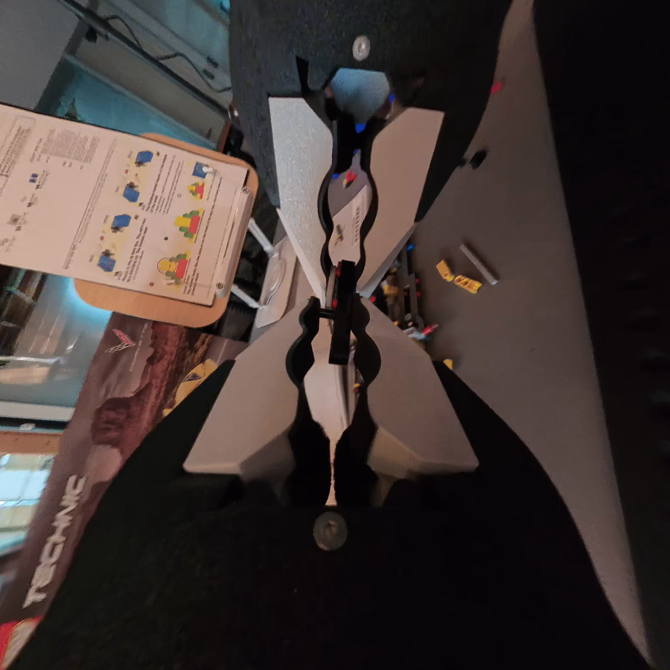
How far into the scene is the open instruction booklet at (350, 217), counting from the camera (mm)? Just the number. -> 453
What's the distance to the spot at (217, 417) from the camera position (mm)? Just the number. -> 75
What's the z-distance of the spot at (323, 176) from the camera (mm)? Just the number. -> 120
